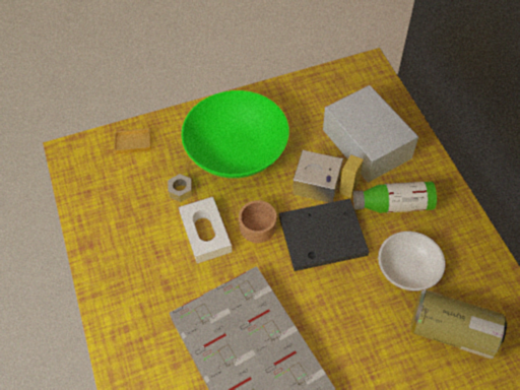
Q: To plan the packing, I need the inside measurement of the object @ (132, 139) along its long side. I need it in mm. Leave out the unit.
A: 60
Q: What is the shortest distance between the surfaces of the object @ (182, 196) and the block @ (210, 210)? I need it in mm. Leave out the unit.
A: 23
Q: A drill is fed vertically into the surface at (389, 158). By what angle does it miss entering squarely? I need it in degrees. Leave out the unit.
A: 89
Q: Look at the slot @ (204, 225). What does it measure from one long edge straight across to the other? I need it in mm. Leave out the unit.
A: 29
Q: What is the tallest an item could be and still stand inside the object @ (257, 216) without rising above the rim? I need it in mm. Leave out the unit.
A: 30
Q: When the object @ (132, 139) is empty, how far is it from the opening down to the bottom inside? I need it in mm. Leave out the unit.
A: 9
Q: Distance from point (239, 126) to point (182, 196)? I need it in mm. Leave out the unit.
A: 180
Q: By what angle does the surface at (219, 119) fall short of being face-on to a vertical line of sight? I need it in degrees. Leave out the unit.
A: 42
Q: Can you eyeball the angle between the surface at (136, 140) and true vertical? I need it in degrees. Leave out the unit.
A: 90
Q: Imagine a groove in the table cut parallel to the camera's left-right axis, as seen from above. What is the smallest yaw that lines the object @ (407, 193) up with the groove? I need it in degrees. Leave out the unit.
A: 3
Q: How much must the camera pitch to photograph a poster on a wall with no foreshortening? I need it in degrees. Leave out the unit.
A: 57
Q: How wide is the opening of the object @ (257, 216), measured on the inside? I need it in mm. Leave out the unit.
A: 53
